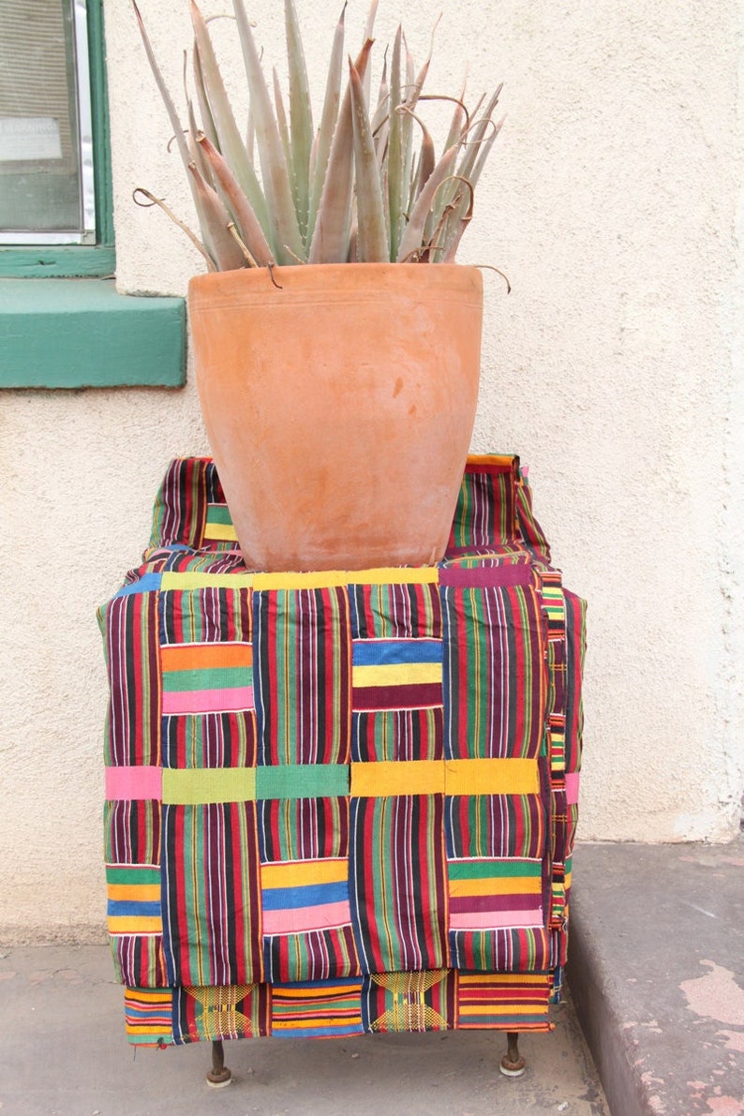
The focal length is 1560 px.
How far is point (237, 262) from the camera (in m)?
1.682
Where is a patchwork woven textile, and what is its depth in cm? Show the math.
Location: (340, 777)
Opposite edges: (282, 1035), (469, 460)
Size in the image = sqrt((469 - 282)**2 + (1035 - 460)**2) = 605 px
True size ~ 63.5 cm
Depth = focal length * true size / size in the image = 1560 * 63.5 / 605 = 163.7 cm
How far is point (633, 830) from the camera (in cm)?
210.4
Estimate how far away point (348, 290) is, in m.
1.621
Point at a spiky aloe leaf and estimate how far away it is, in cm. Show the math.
Location: (396, 152)
Opposite edges: (394, 259), (398, 27)
Size in the image = sqrt((398 - 394)**2 + (259 - 27)**2) = 232 px
True size ~ 25.1 cm
Depth = focal length * true size / size in the image = 1560 * 25.1 / 232 = 168.8 cm
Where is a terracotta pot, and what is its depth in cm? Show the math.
Location: (338, 407)
Opposite edges: (335, 266), (343, 567)
Size in the image = sqrt((343 - 335)**2 + (567 - 266)**2) = 301 px
True size ~ 32.1 cm
Depth = focal length * true size / size in the image = 1560 * 32.1 / 301 = 166.4 cm
